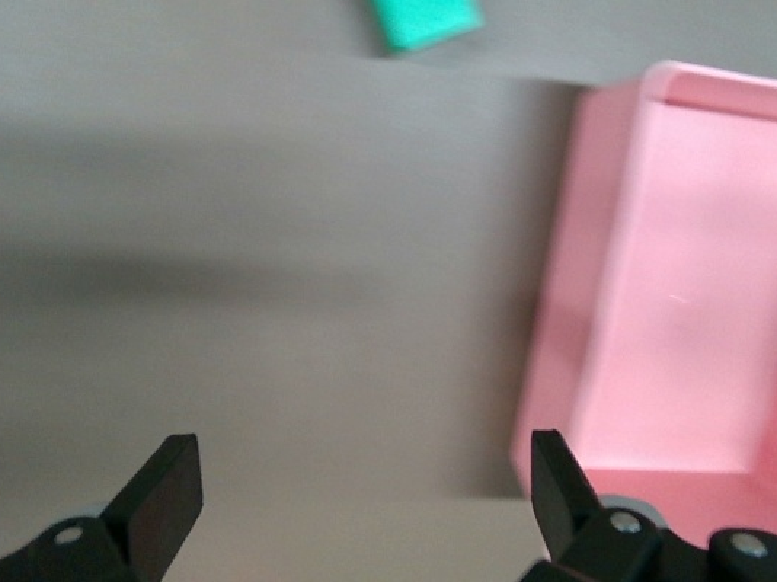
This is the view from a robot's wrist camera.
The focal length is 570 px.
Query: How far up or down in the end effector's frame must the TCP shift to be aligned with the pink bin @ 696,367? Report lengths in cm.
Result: down by 8.4cm
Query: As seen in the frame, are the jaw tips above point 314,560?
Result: yes
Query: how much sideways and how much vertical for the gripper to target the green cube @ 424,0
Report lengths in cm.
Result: right by 2.4cm / up by 17.4cm
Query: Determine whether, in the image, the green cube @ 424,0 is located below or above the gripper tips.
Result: above
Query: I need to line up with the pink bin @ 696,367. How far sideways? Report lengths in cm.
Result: right by 25.6cm
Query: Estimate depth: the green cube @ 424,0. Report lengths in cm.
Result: 32.1cm
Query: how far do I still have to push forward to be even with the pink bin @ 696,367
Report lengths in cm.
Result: 28.9cm
